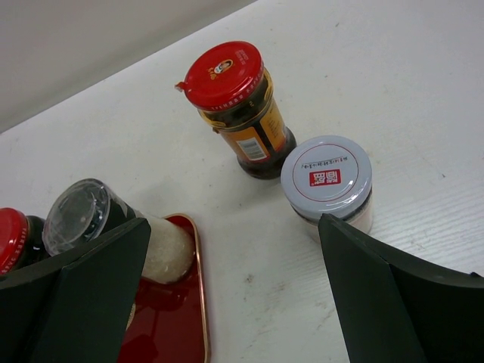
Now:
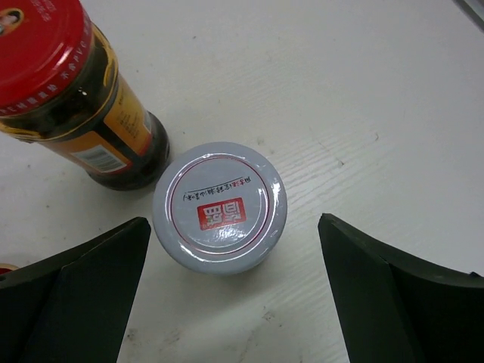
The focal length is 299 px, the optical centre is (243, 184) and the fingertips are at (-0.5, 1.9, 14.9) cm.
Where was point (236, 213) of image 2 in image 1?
[334, 178]
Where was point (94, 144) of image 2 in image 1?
[251, 136]
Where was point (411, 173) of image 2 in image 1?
out of view
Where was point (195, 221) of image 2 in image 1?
[307, 180]
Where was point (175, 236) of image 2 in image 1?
[293, 188]
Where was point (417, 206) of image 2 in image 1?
out of view
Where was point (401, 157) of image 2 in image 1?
out of view
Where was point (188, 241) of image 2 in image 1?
[301, 192]
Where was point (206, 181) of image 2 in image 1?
[317, 158]
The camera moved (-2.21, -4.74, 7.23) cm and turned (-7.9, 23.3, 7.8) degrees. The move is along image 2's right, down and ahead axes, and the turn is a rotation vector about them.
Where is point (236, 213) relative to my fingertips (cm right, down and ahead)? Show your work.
In image 1: (334, 178)
Lens distortion: small
With the camera's turn undone = (334, 178) rotated by (7.9, -23.3, -7.8) degrees = (206, 133)
Disparity in y = 133 - 213 = -80 px
Pixels from centre = 133 - 184 = -51 px
Depth = (focal length * move down - pixels from centre * move ahead) / disparity = (299 * (-4.74) - (-51) * 7.23) / (-80) = (-1417.26 - (-368.73)) / (-80) = -1048.53 / (-80) = 13.1 cm
Right of the camera = (x - centre x) * depth / focal length = (236 - 243) * 13.1 / 299 = -0.3 cm
Down from the camera = (y - centre y) * depth / focal length = (213 - 184) * 13.1 / 299 = 1.3 cm
Offset = (right, down, depth) - fingertips = (-0.3, 1.3, 13.1) - (-0.5, 1.9, 14.9) = (0.2, -0.6, -1.8) cm
Between the fingers? maybe
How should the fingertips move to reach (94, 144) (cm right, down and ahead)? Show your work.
In image 1: (251, 136)
Lens distortion: small
With the camera's turn undone = (251, 136) rotated by (7.9, -23.3, -7.8) degrees = (111, 94)
Disparity in y = 94 - 144 = -50 px
Pixels from centre = 94 - 184 = -90 px
Depth = (focal length * move down - pixels from centre * move ahead) / disparity = (299 * (-4.74) - (-90) * 7.23) / (-50) = (-1417.26 - (-650.7)) / (-50) = -766.56 / (-50) = 15.3 cm
Right of the camera = (x - centre x) * depth / focal length = (94 - 243) * 15.3 / 299 = -7.6 cm
Down from the camera = (y - centre y) * depth / focal length = (144 - 184) * 15.3 / 299 = -2.0 cm
Offset = (right, down, depth) - fingertips = (-7.6, -2.0, 15.3) - (-0.5, 1.9, 14.9) = (-7.1, -3.9, 0.4) cm
Between the fingers? no
